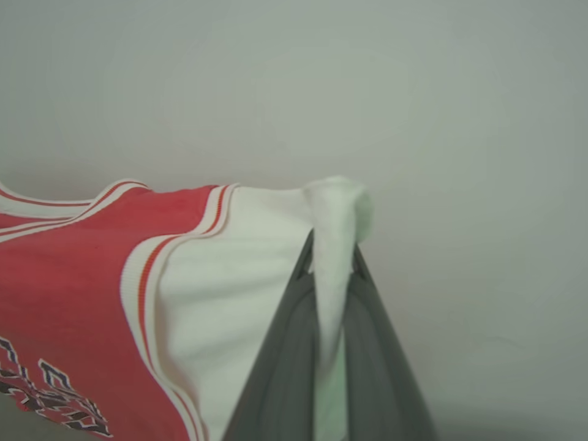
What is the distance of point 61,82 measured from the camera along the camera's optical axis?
0.818ft

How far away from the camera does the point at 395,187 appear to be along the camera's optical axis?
23.2 centimetres

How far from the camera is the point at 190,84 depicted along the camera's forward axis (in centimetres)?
22.7

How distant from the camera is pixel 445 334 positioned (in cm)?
30.6

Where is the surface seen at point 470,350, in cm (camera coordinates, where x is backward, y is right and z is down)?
(-31.0, 19.5, 14.5)

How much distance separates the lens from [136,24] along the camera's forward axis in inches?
8.37

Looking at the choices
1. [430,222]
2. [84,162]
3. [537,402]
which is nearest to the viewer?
[430,222]

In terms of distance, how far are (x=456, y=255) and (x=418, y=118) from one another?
0.420 ft

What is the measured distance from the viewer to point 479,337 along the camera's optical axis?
0.974 ft

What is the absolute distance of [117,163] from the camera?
0.280 metres

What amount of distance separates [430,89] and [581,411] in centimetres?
45.5

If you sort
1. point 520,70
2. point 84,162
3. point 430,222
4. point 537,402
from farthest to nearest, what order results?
1. point 537,402
2. point 84,162
3. point 430,222
4. point 520,70

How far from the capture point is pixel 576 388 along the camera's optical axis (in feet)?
1.006

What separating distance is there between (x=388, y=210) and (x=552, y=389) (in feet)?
1.056

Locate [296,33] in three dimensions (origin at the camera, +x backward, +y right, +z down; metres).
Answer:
(-0.192, 0.002, -0.121)

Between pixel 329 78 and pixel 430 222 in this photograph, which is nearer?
pixel 329 78

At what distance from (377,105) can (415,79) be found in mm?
29

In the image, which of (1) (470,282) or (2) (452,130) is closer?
(2) (452,130)

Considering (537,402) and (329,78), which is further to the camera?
(537,402)

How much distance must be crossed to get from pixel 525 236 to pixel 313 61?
0.219 m

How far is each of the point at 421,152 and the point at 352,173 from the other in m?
0.054

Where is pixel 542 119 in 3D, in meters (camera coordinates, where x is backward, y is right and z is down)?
(-0.181, 0.169, -0.069)

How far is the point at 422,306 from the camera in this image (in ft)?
0.956
